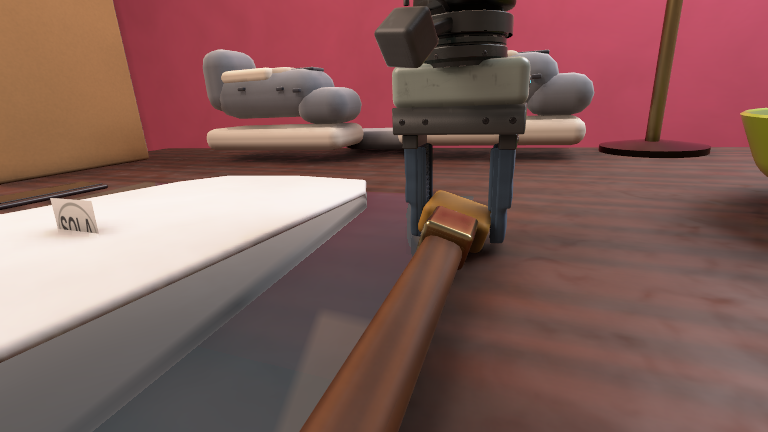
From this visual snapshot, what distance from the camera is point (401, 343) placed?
0.490 ft

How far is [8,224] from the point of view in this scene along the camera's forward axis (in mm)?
320

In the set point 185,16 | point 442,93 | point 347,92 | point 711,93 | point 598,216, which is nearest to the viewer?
point 442,93

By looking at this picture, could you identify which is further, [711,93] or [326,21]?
[326,21]

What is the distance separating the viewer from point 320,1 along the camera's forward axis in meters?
1.97

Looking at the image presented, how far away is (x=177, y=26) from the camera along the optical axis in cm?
233.6

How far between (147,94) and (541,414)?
311.9cm

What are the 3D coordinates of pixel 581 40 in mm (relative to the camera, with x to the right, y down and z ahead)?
(856, -760, 1614)

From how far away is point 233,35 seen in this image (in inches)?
87.14

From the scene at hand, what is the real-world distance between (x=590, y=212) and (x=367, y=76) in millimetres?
1802

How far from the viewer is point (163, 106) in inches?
101.13

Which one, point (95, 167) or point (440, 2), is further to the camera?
point (95, 167)

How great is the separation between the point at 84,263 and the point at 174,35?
2.70 m

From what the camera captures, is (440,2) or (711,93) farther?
(711,93)

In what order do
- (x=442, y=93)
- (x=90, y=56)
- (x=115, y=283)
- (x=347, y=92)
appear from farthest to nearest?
1. (x=90, y=56)
2. (x=347, y=92)
3. (x=442, y=93)
4. (x=115, y=283)

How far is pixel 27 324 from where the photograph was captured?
0.502 feet

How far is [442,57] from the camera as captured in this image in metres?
0.25

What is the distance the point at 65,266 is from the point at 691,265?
1.320 feet

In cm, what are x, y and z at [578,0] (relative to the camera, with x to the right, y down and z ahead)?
(82.3, -91.2, 157.7)

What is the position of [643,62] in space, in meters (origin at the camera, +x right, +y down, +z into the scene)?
(1.087, -0.643, 1.560)

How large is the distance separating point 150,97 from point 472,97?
9.739 feet

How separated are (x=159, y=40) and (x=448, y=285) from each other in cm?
291.7

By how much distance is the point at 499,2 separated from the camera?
9.47 inches
